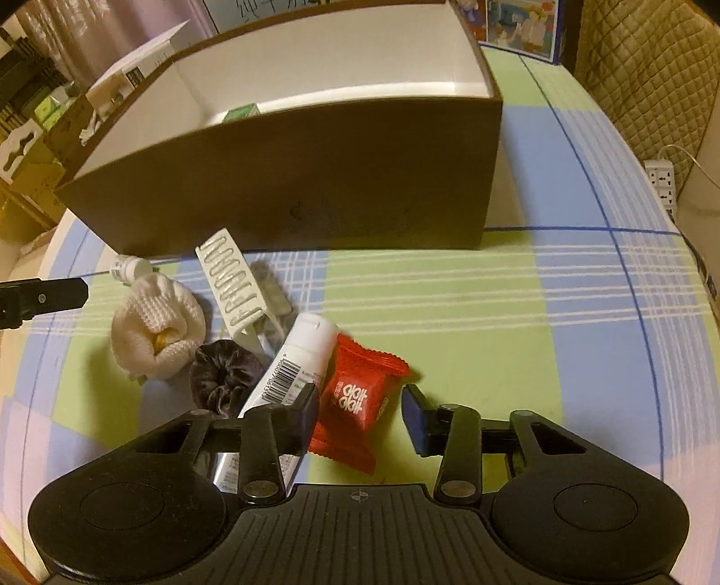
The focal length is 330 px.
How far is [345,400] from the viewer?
0.565 feet

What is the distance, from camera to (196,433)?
0.07m

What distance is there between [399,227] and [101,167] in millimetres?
214

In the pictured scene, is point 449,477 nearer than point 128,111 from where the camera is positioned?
Yes

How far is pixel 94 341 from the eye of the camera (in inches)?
10.23

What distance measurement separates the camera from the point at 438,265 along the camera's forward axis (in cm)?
22.3

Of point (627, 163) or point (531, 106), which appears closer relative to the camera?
point (627, 163)

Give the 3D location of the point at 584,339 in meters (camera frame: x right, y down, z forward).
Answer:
(0.144, 0.017, 0.181)

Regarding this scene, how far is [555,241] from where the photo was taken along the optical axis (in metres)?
0.21

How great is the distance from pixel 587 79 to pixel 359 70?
1.367 ft

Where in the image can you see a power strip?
[662, 182]

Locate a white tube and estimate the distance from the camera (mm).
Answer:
[292,364], 179 mm

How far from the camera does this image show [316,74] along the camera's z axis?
1.068 ft

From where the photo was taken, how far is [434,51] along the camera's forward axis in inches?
11.03

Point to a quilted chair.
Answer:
(652, 67)

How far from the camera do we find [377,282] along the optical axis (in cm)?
22.6

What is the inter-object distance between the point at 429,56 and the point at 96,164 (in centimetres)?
36.6

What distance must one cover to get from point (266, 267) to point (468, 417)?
7.92 inches

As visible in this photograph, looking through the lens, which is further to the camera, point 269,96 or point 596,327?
point 269,96

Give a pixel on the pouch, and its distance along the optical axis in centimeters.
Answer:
[155,326], 19.6 centimeters

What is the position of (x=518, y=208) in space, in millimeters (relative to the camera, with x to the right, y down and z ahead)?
(122, -80, 230)

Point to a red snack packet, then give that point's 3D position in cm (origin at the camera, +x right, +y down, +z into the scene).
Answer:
[357,401], at (-0.1, 4.6, 17.1)

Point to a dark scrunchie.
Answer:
(222, 376)
